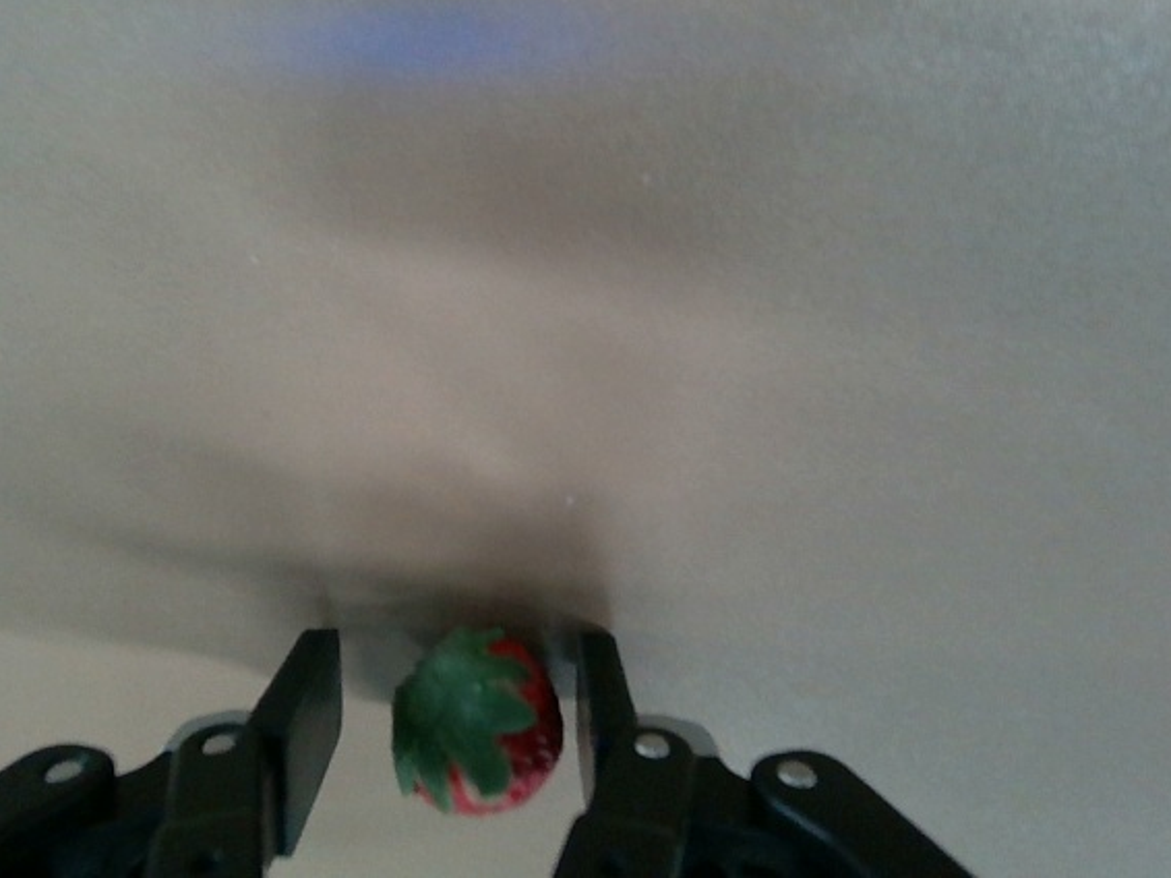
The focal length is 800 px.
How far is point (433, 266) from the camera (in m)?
0.118
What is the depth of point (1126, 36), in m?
0.099
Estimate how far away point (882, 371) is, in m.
0.123
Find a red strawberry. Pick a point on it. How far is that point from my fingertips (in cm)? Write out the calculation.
Where the fingertips would meet: pixel (463, 676), depth ≈ 16.4 cm
Red strawberry: pixel (476, 713), depth ≈ 13.5 cm
Ahead = object depth − fingertip depth = 13.5 − 16.4 = -2.9 cm
Right of the fingertips ≈ 0.4 cm
Down from the fingertips ≈ -0.4 cm
Total distance = √(ahead² + right² + down²) = √((-2.9)² + 0.4² + (-0.4)²) = 3.0 cm
